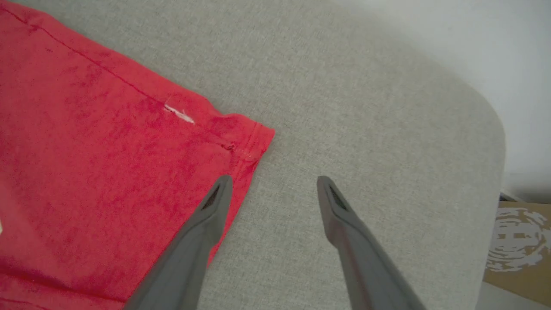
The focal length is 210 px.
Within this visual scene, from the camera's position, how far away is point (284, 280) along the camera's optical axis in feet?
0.58

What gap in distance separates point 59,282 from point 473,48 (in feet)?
1.80

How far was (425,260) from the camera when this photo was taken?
0.21m

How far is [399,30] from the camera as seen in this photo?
0.33m

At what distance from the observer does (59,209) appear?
0.15 m

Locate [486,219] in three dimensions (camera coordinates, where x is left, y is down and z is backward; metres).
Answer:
(-0.253, 0.078, -0.240)

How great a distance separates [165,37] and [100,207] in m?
0.15

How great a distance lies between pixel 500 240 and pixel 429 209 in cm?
67.4

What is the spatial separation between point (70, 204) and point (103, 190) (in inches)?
0.95

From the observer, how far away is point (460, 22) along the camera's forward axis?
0.28 m

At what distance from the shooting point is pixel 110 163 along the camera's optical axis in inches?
6.23

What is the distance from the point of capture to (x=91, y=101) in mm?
160

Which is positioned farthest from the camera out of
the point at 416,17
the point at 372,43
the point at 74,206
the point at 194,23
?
the point at 416,17

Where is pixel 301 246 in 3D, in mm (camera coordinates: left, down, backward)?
(-24, 80, -183)

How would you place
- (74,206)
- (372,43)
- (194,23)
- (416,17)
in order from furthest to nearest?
1. (416,17)
2. (372,43)
3. (194,23)
4. (74,206)

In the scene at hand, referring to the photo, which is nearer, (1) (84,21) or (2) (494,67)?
(1) (84,21)

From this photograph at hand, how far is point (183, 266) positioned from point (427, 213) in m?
0.25

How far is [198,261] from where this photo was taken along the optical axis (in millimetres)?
68

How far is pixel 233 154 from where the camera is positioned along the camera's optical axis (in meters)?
0.18

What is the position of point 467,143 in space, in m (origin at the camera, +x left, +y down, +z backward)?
(-0.233, -0.013, -0.248)

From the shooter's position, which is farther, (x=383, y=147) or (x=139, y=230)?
(x=383, y=147)
